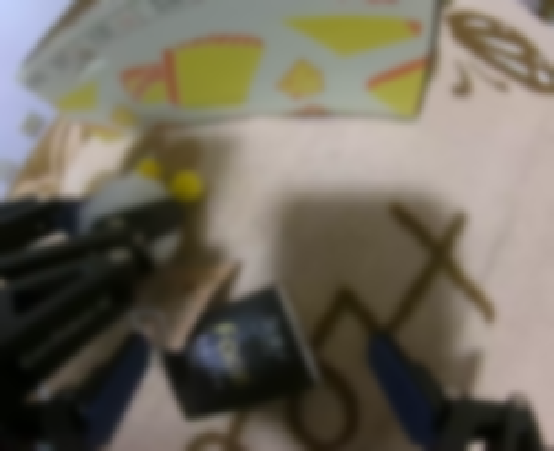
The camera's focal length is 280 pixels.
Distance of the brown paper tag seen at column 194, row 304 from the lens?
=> It's about 11.4 centimeters away.
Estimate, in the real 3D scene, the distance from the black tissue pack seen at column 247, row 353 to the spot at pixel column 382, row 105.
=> approx 14.0 centimeters
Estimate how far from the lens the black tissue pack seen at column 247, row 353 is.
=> I'd estimate 9.9 centimeters.
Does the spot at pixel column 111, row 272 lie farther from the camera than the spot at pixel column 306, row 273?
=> No.
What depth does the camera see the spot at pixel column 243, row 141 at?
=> The depth is 16.0 centimeters.
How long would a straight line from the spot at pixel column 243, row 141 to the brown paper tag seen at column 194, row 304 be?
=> Somewhere around 9.8 centimeters.
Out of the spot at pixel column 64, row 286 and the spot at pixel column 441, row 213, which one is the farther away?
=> The more distant is the spot at pixel column 441, row 213.
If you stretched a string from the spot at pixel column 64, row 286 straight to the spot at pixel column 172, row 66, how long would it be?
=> That's roughly 11.6 centimeters.
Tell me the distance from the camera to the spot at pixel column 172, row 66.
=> 11.9 centimeters from the camera.
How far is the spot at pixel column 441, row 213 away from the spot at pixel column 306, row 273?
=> Looks like 7.5 centimeters.
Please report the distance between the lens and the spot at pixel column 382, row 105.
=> Roughly 13.3 centimeters from the viewpoint.
